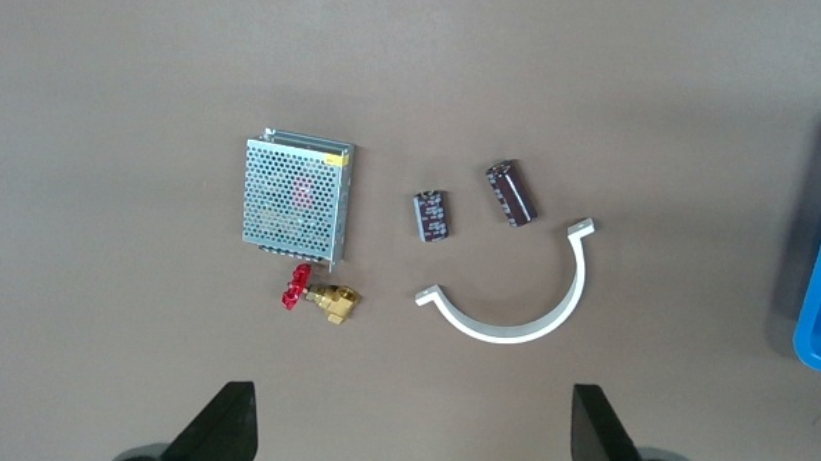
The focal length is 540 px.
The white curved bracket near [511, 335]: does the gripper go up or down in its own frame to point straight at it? down
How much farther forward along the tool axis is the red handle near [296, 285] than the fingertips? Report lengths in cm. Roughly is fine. ~39 cm
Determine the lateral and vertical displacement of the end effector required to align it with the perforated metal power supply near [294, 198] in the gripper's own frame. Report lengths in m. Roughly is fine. 0.14 m to the left, 0.04 m up
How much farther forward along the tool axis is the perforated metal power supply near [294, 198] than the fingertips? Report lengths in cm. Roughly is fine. ~38 cm
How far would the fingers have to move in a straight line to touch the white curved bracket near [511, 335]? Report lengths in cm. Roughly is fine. ~42 cm
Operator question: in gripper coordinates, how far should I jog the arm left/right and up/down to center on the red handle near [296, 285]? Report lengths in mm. 147 mm to the left, 51 mm down
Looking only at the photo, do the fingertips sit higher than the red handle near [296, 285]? no
